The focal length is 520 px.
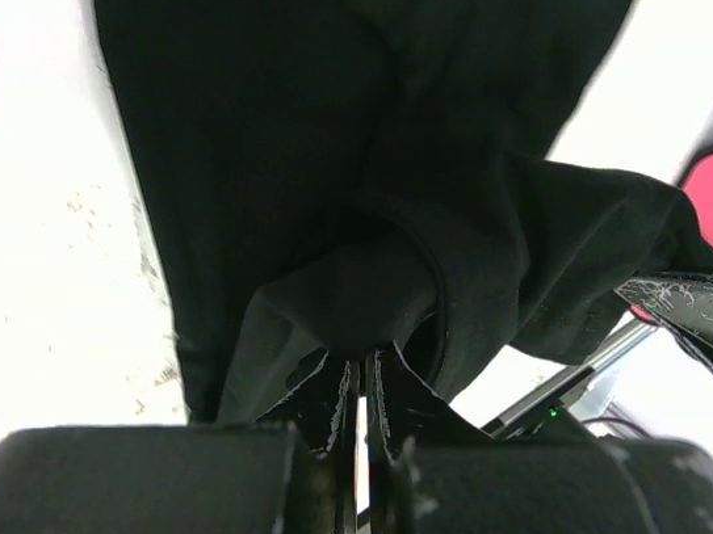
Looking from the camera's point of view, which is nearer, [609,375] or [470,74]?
[470,74]

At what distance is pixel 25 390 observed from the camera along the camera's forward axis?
0.18 m

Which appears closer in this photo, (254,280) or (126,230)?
(126,230)

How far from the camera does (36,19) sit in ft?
0.39

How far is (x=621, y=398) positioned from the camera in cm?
90.8

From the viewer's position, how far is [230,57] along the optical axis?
0.481 ft

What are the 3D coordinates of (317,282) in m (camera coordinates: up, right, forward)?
(-0.004, -0.011, 0.144)

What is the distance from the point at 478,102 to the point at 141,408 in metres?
0.19

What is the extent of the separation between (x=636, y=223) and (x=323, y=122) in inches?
4.60

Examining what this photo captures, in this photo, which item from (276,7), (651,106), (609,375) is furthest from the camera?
(609,375)

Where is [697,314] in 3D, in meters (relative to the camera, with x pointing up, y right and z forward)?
(-0.018, 0.131, 0.192)

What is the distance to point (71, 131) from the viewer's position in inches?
5.48

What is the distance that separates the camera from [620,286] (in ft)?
0.66

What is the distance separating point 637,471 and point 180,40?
0.14m

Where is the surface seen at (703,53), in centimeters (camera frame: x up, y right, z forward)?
(14.4, 23.2, 33.6)

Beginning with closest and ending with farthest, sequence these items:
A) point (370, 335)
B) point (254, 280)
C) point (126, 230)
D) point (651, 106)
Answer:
point (370, 335) → point (126, 230) → point (254, 280) → point (651, 106)

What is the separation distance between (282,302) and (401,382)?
0.06 metres

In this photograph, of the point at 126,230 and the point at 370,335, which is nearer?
the point at 370,335

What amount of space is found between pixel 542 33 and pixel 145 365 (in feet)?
0.68

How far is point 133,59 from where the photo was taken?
0.443 ft

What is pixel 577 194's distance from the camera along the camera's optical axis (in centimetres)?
17.6

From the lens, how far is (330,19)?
0.516ft

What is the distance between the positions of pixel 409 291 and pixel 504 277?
36mm
